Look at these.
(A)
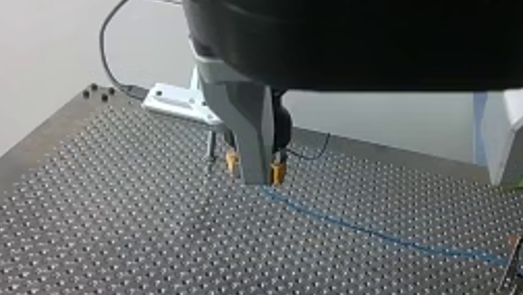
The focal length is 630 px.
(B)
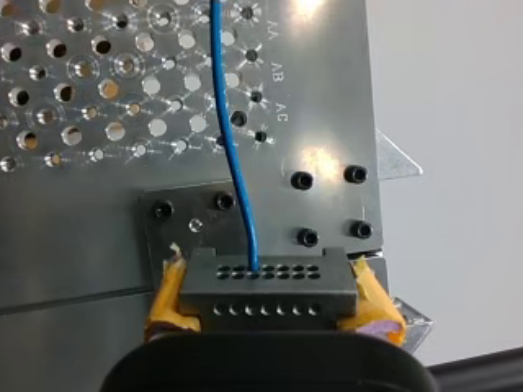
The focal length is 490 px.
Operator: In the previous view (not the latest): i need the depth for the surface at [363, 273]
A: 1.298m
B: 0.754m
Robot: B
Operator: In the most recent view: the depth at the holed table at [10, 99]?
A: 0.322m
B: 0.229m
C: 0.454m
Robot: B
